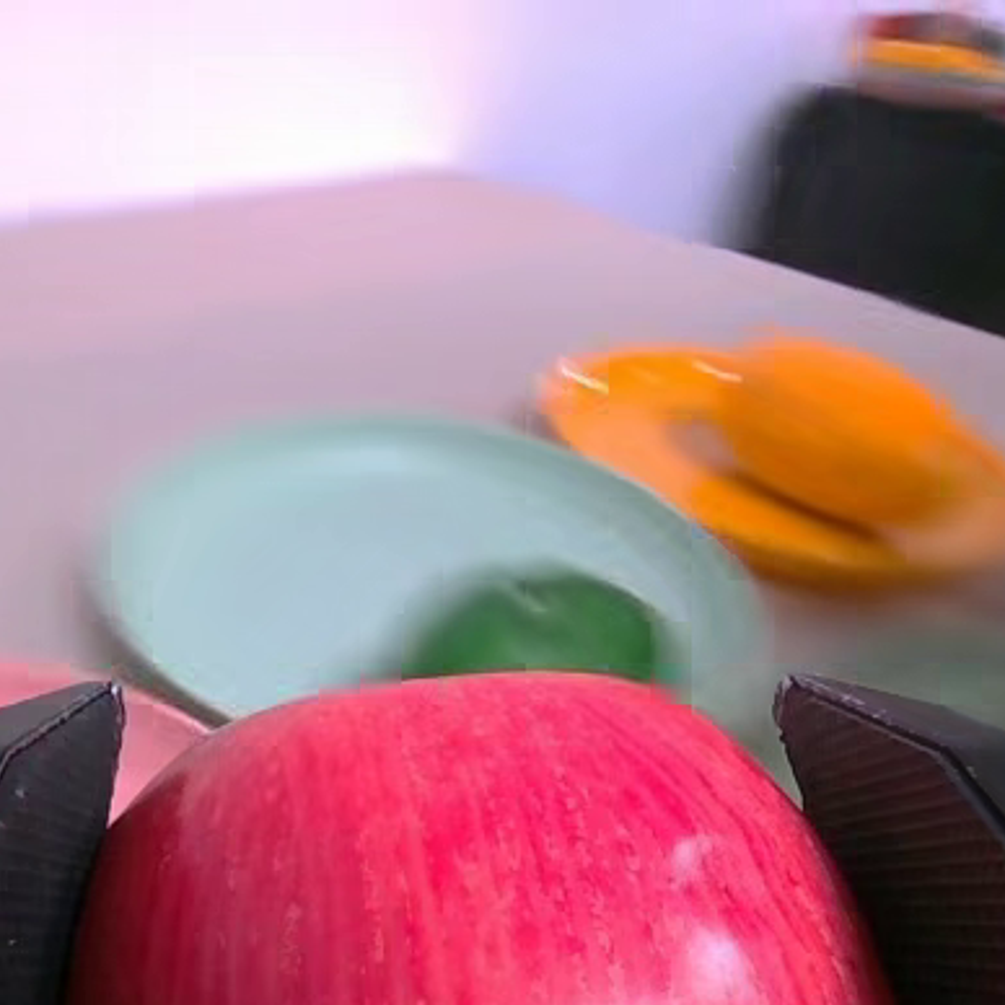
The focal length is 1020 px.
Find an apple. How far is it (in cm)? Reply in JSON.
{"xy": [490, 957], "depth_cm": 6.6}
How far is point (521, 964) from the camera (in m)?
0.066
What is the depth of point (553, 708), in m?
0.085
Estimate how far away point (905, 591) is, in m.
0.362
